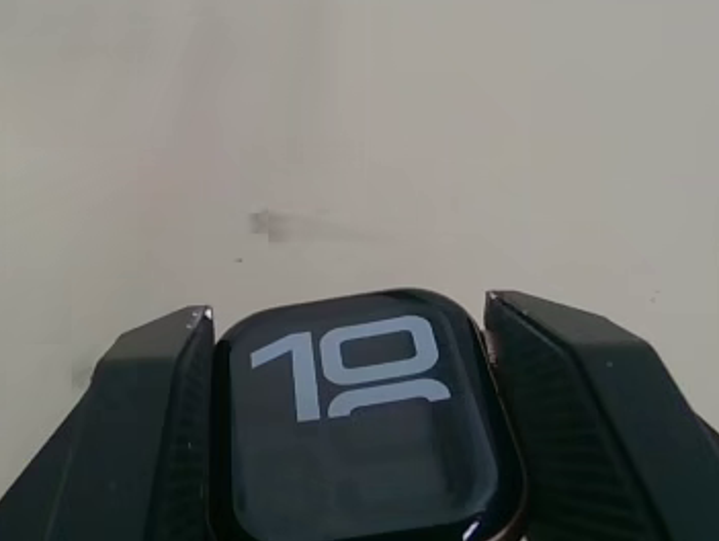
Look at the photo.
**Question:** Which one is farther, camera-wise: point column 195, row 236 or point column 291, row 529?
(A) point column 195, row 236
(B) point column 291, row 529
**Answer:** (A) point column 195, row 236

**Question:** Tell me the distance from the camera to point column 388, row 505.
(A) 0.046 metres
(B) 0.026 metres
(C) 0.143 metres
(D) 0.081 metres
**Answer:** (D) 0.081 metres

**Question:** Can you measure point column 336, row 513 to point column 388, row 505?
**Answer:** 0.005 metres

**Question:** What's the depth to point column 269, row 523?
(A) 0.176 metres
(B) 0.037 metres
(C) 0.081 metres
**Answer:** (C) 0.081 metres

**Question:** how far away is point column 195, row 236 from point column 453, row 365
(A) 0.104 metres
(B) 0.048 metres
**Answer:** (A) 0.104 metres

**Question:** From where the camera stands, is point column 453, row 365 or point column 273, row 113 closer?
(A) point column 273, row 113
(B) point column 453, row 365
**Answer:** (B) point column 453, row 365

**Question:** Guess how far point column 336, row 513 is from the lens.
(A) 0.148 metres
(B) 0.081 metres
**Answer:** (B) 0.081 metres

